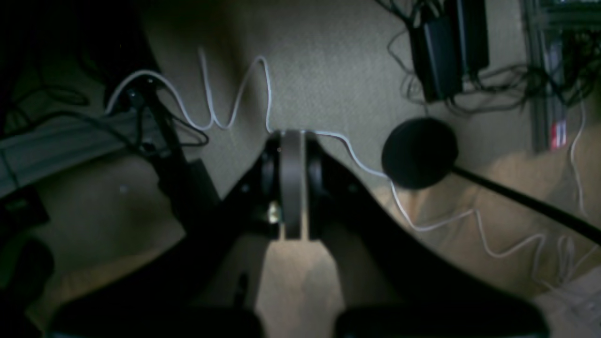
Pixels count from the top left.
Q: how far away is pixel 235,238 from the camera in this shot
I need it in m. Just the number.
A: 0.06
